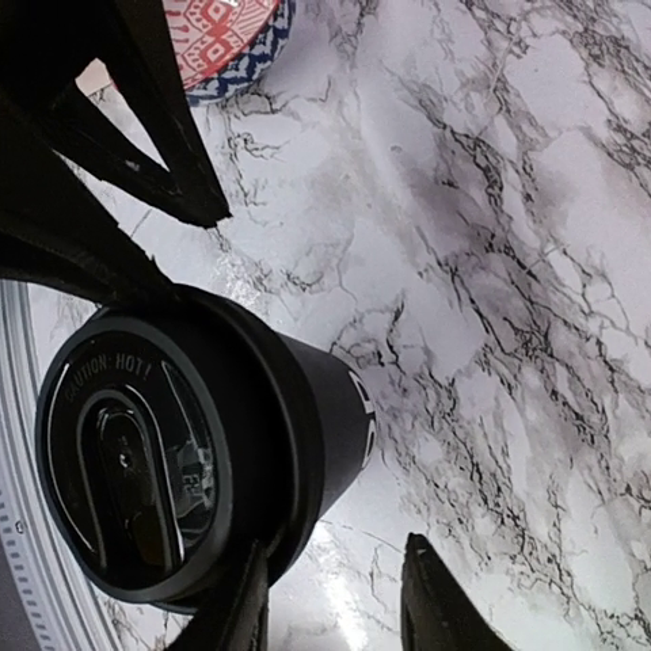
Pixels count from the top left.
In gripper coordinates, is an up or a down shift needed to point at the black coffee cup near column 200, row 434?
up
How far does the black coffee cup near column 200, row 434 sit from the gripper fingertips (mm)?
40
